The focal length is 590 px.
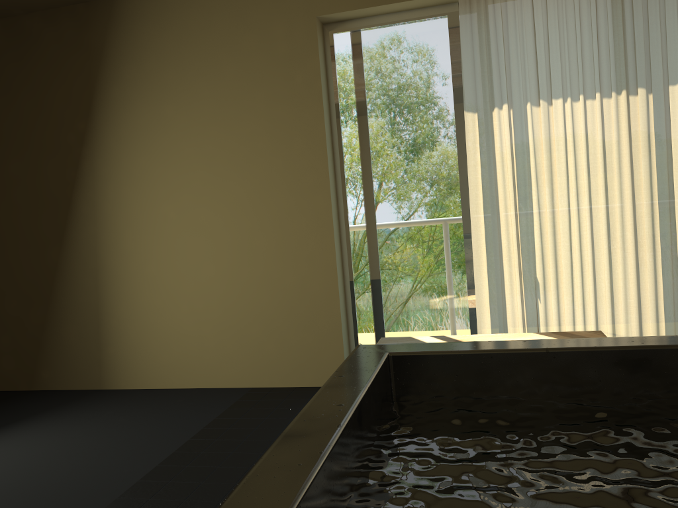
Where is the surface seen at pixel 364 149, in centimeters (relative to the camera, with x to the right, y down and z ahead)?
(16, -61, 377)

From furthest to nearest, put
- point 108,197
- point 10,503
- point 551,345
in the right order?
1. point 108,197
2. point 10,503
3. point 551,345

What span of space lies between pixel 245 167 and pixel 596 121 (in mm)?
2100

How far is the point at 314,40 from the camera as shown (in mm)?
3618

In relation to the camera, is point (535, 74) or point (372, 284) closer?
point (535, 74)

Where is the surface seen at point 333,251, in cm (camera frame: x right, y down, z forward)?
(-4, 4, 368)

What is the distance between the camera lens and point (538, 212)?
3.36 meters

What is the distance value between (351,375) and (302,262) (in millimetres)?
2542

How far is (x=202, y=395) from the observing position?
12.5 feet

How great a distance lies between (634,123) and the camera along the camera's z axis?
3.19 meters

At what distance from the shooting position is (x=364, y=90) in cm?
374

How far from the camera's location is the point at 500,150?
3.37 metres

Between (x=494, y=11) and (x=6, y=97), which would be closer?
(x=494, y=11)

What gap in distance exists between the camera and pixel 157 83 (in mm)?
3881

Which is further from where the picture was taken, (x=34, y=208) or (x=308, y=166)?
(x=34, y=208)

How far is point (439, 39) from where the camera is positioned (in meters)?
3.61

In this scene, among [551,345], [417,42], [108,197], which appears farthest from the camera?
[108,197]

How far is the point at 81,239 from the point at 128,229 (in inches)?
15.1

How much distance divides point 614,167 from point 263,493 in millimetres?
3072

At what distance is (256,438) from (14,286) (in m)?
2.43

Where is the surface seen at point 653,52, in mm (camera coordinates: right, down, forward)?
(1692, -1038, 3163)

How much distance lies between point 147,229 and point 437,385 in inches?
120

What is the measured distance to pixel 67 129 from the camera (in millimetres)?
4062
